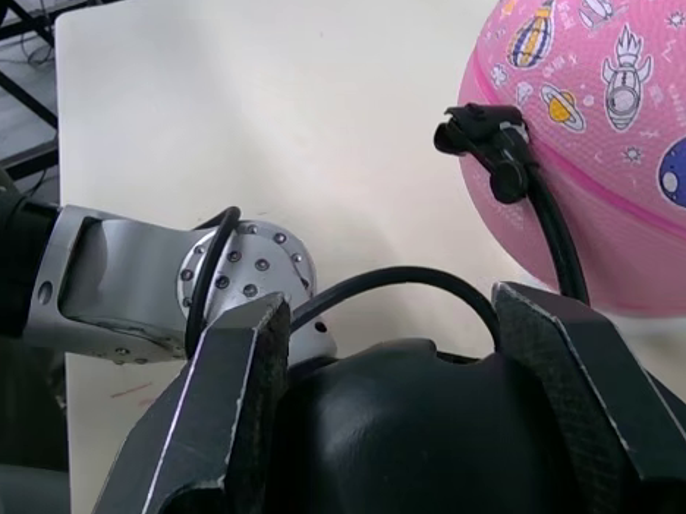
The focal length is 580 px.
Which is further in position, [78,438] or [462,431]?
[78,438]

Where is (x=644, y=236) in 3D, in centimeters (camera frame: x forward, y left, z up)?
(20.2, -10.6, 0.7)

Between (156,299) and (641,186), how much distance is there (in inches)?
7.27

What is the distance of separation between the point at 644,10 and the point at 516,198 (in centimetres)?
7.3

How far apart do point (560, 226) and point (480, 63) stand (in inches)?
3.23

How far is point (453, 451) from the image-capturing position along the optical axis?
7.1 centimetres

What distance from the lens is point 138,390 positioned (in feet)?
1.00

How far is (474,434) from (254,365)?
0.03 meters

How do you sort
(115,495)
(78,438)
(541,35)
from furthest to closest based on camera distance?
(78,438), (541,35), (115,495)

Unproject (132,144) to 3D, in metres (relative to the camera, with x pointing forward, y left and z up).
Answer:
(0.458, 0.169, 0.090)

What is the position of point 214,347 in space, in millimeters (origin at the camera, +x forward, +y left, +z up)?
(76, 17, -12)

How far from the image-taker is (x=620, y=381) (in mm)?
67

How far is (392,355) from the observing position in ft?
0.28

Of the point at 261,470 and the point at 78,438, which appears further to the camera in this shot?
the point at 78,438

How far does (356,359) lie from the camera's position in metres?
0.09

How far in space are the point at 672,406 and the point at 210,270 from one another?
0.602 feet

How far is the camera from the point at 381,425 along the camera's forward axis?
2.89 inches

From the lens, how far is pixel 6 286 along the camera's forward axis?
8.39 inches

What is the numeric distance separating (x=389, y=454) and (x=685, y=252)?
0.18 metres

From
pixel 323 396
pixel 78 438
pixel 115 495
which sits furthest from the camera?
pixel 78 438

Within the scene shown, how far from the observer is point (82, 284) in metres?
0.23

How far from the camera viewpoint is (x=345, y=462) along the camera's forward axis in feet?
0.23

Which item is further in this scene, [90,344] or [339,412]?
[90,344]
